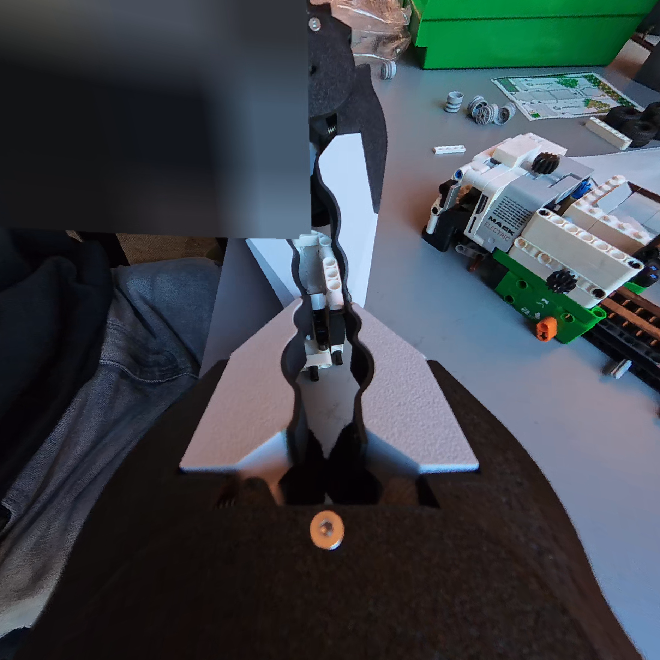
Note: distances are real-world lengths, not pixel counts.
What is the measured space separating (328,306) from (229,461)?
0.315 ft

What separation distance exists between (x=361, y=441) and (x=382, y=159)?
0.464ft

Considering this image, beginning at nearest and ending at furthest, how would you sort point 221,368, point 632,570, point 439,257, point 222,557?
point 222,557
point 221,368
point 632,570
point 439,257

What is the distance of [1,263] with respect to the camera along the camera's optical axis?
0.237 meters

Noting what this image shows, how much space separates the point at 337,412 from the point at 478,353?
0.325 feet

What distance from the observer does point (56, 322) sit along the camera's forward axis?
0.833 ft

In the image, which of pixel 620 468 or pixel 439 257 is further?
pixel 439 257

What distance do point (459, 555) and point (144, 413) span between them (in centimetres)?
33.6

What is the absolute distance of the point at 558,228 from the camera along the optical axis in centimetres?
15.2

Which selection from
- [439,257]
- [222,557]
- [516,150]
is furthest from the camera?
[439,257]

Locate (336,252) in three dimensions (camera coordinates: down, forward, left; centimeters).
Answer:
(-4.2, 15.7, -0.4)

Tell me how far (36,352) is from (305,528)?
11.70 inches

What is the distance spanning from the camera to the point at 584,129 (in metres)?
0.321

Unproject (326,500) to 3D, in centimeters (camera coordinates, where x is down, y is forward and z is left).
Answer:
(8.7, 14.4, 0.2)

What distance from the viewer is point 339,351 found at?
0.555ft

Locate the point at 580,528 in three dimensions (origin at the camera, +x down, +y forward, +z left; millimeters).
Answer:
(96, 135, -121)

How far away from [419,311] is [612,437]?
0.415 ft

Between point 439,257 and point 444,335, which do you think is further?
point 439,257

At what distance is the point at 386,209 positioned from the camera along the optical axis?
259mm

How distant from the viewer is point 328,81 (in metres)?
0.141

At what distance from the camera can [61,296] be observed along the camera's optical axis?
0.886ft

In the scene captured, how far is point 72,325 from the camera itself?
270mm

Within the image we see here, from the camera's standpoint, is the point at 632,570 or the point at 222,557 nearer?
the point at 222,557
